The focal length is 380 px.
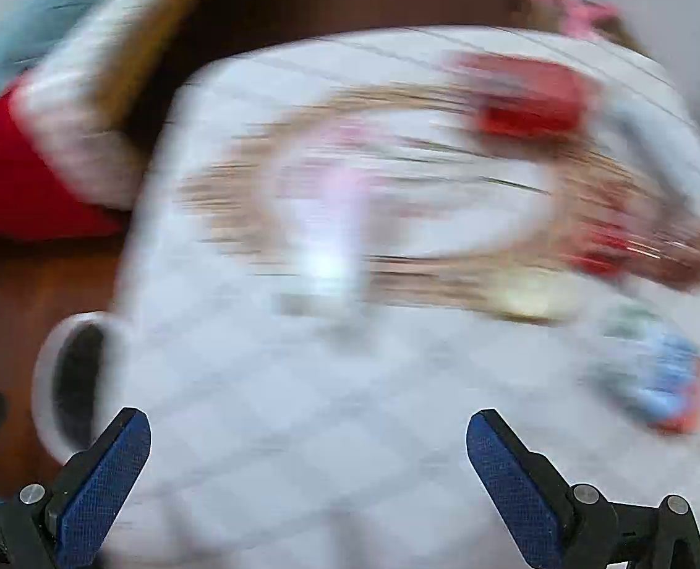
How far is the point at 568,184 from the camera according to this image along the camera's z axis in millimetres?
250

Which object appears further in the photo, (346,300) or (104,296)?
(104,296)

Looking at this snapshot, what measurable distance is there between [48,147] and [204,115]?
18.87 inches

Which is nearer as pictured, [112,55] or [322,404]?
[322,404]

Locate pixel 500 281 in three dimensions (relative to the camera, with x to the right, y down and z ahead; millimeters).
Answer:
(99, -2, 236)

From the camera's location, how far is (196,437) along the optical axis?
0.237 meters

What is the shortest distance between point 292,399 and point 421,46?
350 mm

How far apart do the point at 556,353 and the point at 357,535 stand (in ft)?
0.546

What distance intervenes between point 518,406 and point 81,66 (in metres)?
0.781

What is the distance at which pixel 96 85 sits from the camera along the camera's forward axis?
49.6cm

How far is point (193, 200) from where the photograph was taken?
314 mm

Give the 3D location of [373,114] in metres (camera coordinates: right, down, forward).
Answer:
(0.023, -0.147, 0.307)

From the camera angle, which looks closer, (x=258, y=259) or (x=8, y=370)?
(x=258, y=259)

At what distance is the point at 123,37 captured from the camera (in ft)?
1.728

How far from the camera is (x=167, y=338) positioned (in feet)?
0.885

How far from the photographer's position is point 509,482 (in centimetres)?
8.2

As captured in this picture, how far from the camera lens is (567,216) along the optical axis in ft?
0.795
